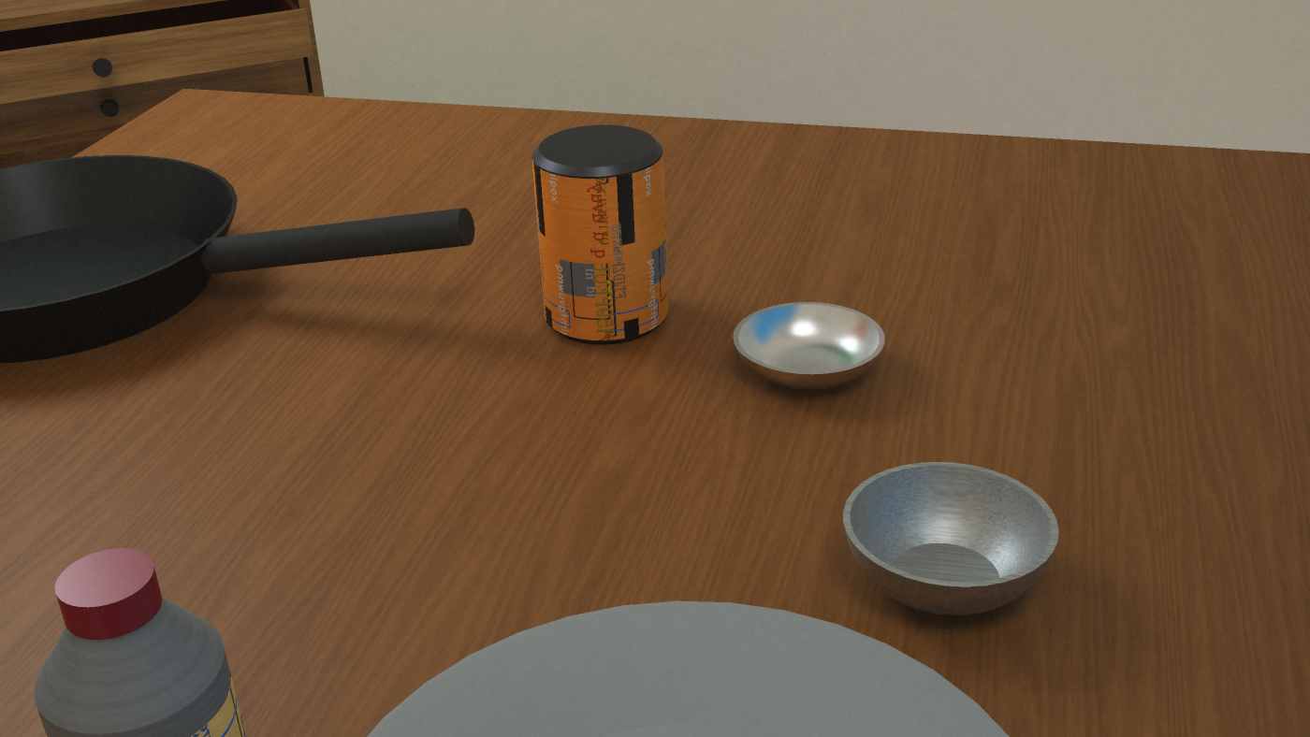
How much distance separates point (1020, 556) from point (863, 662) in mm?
106

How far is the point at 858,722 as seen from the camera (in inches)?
21.53

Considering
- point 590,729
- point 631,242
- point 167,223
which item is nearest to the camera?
point 590,729

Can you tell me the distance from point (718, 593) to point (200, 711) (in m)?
0.244

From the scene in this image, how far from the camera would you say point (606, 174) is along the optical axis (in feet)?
2.557

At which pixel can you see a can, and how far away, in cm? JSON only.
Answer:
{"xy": [602, 233], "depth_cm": 79.5}

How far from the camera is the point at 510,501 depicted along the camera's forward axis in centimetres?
70.0

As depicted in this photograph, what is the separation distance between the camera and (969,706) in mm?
539

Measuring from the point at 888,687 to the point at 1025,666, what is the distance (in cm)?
6.8

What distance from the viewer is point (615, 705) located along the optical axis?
564 mm

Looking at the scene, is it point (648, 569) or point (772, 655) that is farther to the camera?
point (648, 569)

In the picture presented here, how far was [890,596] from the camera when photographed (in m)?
0.628

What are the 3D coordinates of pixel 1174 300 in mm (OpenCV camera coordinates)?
(310, -41, 858)

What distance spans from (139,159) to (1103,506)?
0.687 m

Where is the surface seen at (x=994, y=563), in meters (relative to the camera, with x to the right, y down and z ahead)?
(0.151, 0.087, 0.638)

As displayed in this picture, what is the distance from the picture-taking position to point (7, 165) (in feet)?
7.824

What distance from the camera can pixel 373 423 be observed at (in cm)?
76.8

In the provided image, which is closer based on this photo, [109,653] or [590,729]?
[109,653]
